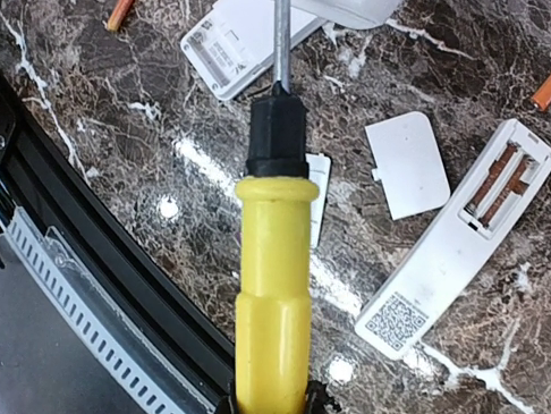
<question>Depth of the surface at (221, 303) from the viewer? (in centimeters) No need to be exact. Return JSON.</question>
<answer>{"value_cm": 26}</answer>
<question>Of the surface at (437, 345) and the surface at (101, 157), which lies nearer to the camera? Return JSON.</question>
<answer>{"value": "surface at (437, 345)"}</answer>
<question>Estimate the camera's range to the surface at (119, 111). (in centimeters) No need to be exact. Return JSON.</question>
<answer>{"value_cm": 27}</answer>
